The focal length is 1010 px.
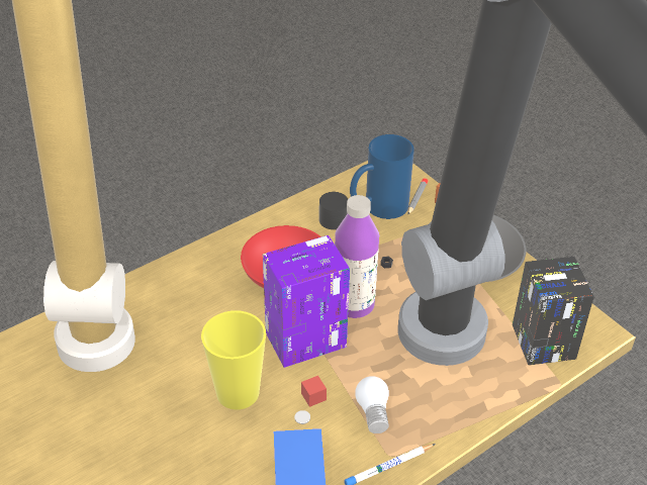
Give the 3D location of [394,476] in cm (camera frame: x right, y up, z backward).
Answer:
(8.5, -27.8, -119.9)

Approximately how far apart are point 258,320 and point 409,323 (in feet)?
0.716

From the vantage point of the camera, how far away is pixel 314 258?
49.41 inches

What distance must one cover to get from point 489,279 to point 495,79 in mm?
336

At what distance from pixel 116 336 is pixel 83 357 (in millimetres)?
49

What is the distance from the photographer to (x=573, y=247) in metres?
2.616

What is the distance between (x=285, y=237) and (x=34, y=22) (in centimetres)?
53.8

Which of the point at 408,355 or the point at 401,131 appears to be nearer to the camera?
the point at 408,355

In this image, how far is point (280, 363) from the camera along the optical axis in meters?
1.325

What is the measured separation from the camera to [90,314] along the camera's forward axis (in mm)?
1249

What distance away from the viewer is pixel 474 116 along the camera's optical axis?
1.044m

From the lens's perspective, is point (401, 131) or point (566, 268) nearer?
point (566, 268)

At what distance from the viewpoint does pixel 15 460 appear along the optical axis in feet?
3.977

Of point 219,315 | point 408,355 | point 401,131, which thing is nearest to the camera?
point 219,315

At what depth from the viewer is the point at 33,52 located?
1.057 meters

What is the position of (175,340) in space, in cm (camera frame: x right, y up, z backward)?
(-19.7, -13.0, -135.2)

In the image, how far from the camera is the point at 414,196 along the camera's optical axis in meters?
1.559
